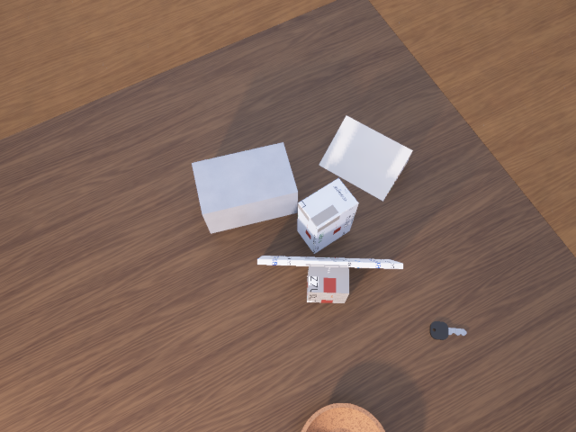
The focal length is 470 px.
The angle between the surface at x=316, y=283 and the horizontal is 0°.
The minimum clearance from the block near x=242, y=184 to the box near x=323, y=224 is 22 millimeters.
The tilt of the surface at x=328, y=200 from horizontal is 0°.
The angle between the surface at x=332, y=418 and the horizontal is 44°.
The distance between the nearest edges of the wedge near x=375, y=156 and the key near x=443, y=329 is 174 millimeters.
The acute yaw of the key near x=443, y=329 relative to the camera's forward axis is 84°.
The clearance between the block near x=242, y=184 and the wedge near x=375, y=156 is 49 millimeters.
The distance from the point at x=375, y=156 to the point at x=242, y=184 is 196 millimeters.
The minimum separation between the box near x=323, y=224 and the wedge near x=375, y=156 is 48 millimeters.
